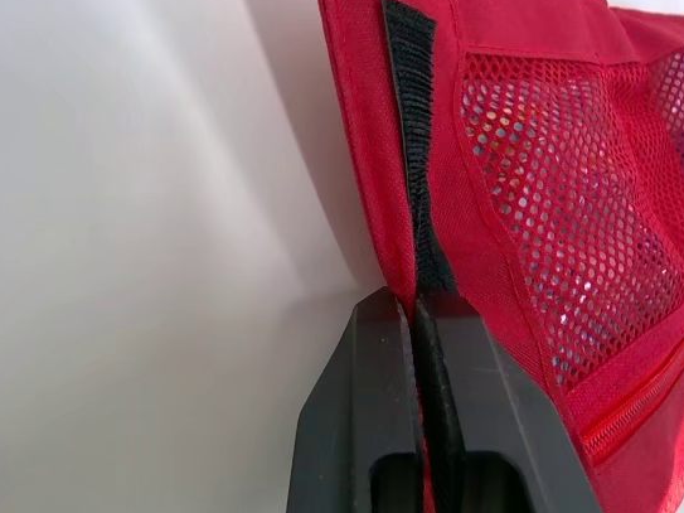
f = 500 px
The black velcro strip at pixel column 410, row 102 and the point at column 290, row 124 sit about 24 mm from each other.
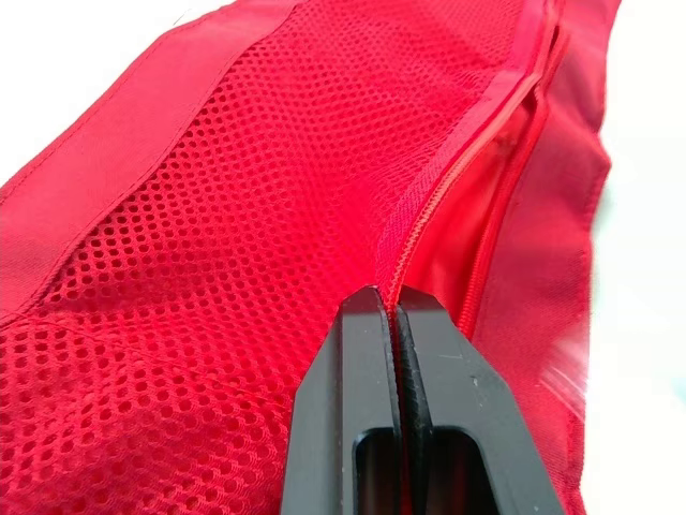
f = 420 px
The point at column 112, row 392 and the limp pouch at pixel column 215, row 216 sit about 56 mm from each other.
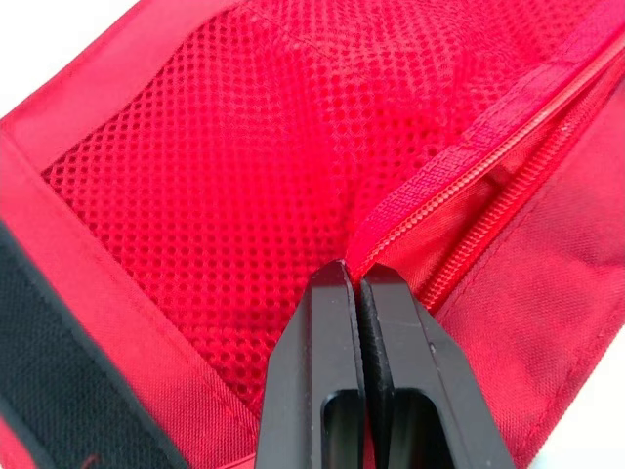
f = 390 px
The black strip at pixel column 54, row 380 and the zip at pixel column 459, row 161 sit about 121 mm from each other.
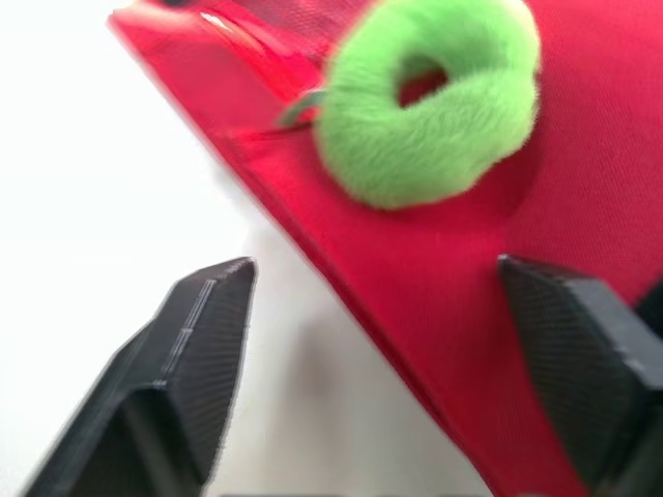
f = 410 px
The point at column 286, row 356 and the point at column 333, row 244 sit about 35 mm from each other.
